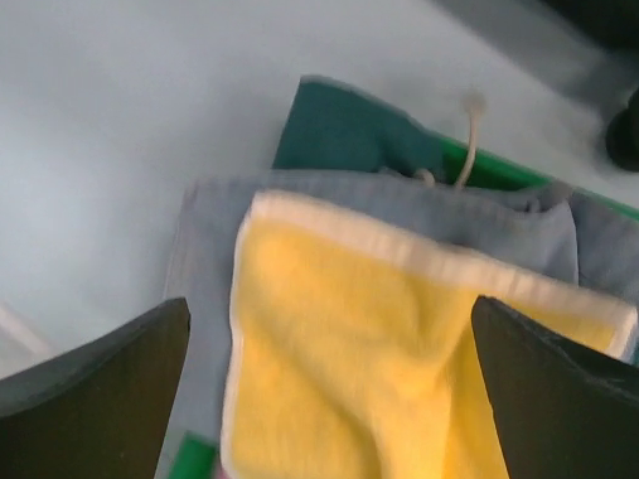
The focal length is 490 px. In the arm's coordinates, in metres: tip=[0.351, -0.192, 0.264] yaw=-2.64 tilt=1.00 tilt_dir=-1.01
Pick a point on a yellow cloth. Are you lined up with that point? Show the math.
Yellow cloth: at (357, 405)
Where the gripper would land, going straight down: (352, 299)
Offset right in the image ≈ 0.002 m
Offset up in the image ≈ -0.056 m
Image right, in the arm's axes = (cos(yaw), sin(yaw)) = (cos(-2.64), sin(-2.64)) = (-0.877, -0.481)
Image up, in the arm's axes = (-sin(yaw), cos(yaw)) = (0.481, -0.877)
Move = offset right × image right + offset up × image up = 0.002 × (-0.877, -0.481) + (-0.056) × (0.481, -0.877) = (-0.029, 0.048) m
Goal = tip + move = (0.351, -0.192) + (-0.029, 0.048) = (0.322, -0.144) m
Length of the move = √((-0.029)² + 0.048²) = 0.056 m
Lined up (within 0.02 m)? 0.056 ≥ 0.02, so no
